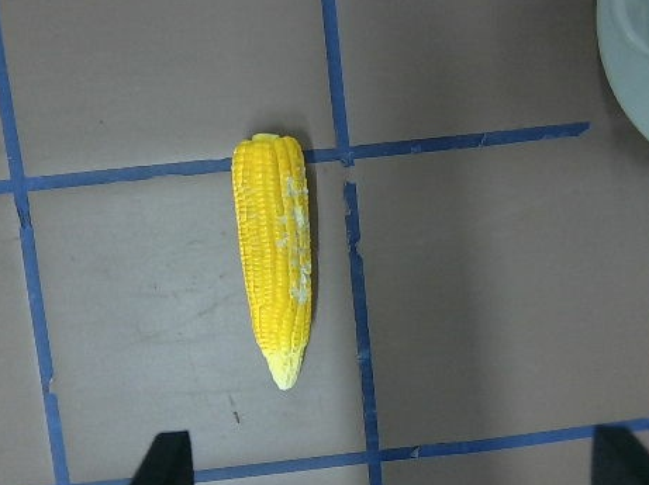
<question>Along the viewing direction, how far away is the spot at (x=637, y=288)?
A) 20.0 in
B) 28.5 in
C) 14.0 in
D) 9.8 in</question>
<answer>A</answer>
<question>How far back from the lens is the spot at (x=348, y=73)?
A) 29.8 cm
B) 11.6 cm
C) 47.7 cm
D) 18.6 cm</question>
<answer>C</answer>
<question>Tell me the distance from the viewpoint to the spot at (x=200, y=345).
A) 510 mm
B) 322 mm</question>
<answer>A</answer>
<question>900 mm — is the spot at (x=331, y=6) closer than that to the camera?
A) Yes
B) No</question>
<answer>A</answer>
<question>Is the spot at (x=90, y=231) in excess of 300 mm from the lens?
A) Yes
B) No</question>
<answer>A</answer>
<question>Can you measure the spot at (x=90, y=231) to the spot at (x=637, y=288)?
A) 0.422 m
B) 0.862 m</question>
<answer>A</answer>
